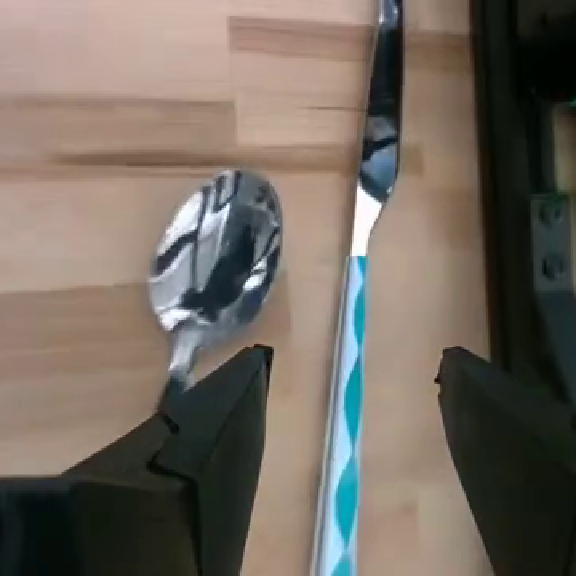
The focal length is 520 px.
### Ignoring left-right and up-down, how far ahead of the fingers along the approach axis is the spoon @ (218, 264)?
0.069 m.

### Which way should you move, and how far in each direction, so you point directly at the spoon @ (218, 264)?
0.044 m left, then 0.003 m up.

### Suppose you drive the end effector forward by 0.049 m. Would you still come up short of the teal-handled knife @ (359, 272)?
Yes.

